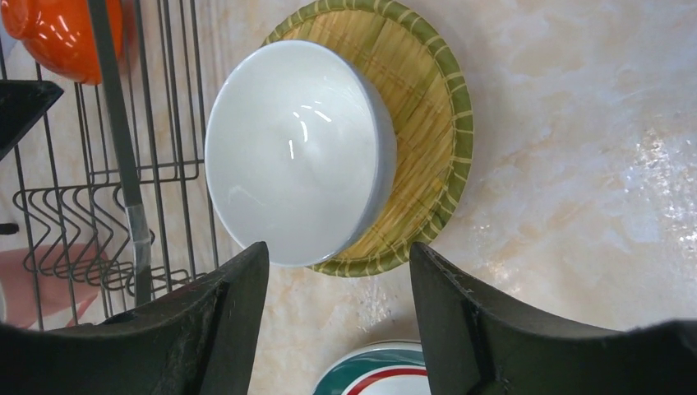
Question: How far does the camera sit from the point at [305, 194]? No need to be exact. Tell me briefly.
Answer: Roughly 22 cm from the viewpoint.

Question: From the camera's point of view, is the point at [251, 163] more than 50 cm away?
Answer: nope

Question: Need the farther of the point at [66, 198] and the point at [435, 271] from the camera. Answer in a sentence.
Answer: That's the point at [66, 198].

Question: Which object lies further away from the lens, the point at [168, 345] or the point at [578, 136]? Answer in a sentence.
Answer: The point at [578, 136] is further.

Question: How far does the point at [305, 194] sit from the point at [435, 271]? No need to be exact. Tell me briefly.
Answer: 13 cm or so.

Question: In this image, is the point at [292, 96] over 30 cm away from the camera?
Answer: nope

